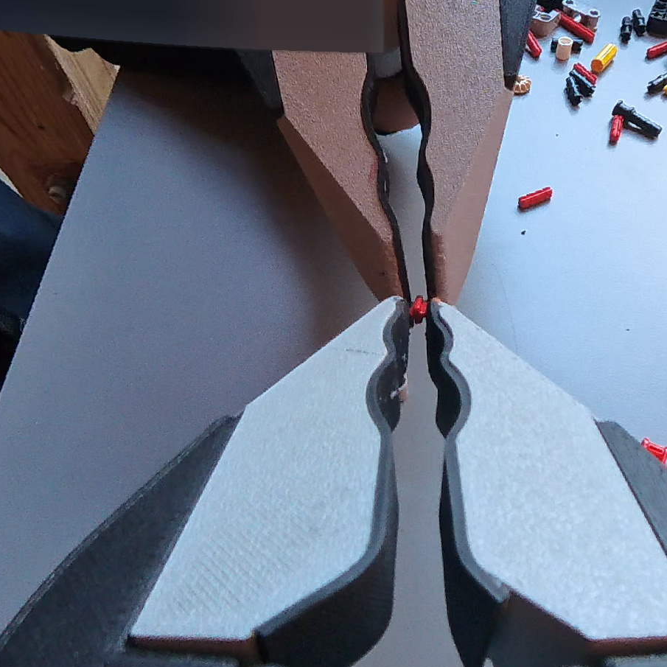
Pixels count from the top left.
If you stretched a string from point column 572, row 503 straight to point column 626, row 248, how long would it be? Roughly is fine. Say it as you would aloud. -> Eighteen centimetres
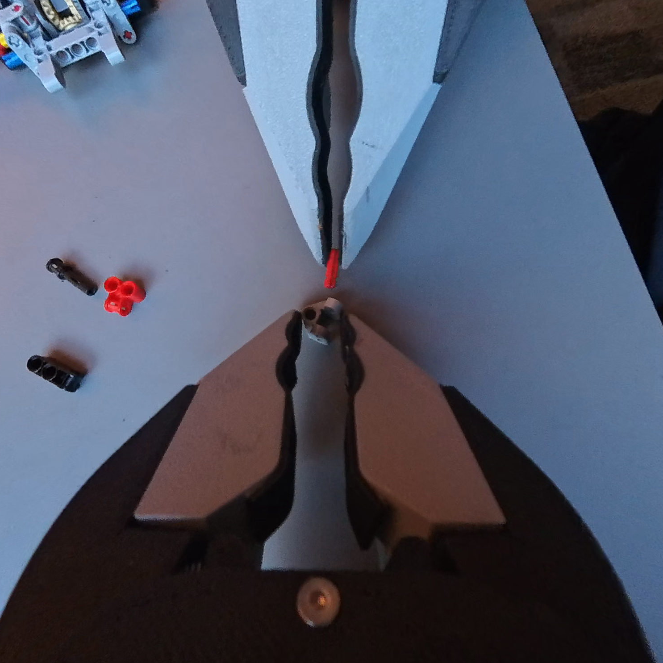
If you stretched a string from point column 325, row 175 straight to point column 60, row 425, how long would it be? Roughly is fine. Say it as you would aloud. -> Fifteen centimetres
